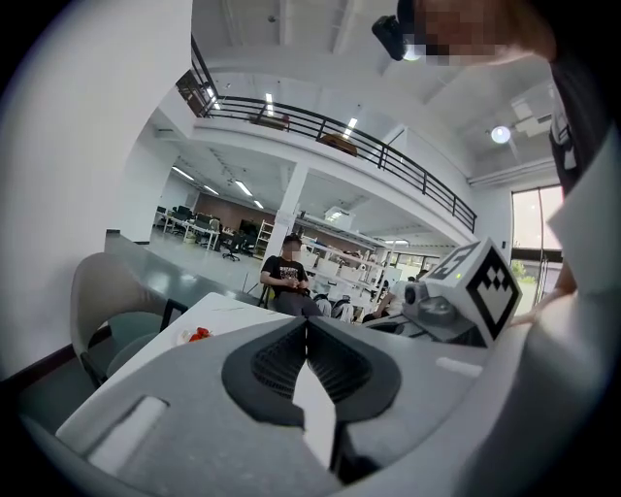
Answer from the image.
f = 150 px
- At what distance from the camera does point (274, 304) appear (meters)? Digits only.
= 1.281
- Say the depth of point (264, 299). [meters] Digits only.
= 1.359
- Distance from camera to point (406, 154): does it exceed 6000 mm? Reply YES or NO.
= NO
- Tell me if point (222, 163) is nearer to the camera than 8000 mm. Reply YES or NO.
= YES
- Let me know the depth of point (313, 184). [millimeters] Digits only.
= 3469
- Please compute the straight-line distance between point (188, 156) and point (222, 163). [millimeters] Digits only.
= 1254
